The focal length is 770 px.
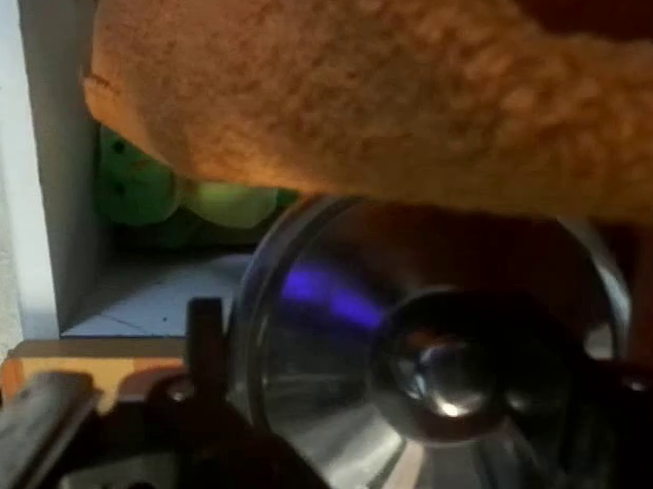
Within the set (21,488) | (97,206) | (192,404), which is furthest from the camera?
(97,206)

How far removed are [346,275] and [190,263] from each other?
0.356 ft

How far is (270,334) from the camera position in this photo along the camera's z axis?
0.158 meters

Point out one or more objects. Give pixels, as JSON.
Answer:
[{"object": "orange-brown cloth", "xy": [414, 96]}]

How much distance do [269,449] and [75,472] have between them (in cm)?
2.9

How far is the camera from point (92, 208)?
9.51 inches

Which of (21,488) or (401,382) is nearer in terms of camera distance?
(21,488)

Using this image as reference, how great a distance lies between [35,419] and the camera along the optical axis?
0.108 m

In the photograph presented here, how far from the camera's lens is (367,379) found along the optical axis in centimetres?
15.9

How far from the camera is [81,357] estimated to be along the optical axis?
20.1cm

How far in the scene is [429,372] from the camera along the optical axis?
15.6 cm

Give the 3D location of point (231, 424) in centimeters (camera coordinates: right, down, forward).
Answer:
(-1.4, 2.6, 10.9)

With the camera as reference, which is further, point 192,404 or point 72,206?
point 72,206

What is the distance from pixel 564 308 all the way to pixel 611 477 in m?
0.068

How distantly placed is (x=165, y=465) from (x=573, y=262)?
93mm

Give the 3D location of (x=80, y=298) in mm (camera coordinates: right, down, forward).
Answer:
(-74, 16, 228)

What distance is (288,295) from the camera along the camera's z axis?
158 mm

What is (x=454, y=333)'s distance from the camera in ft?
0.517
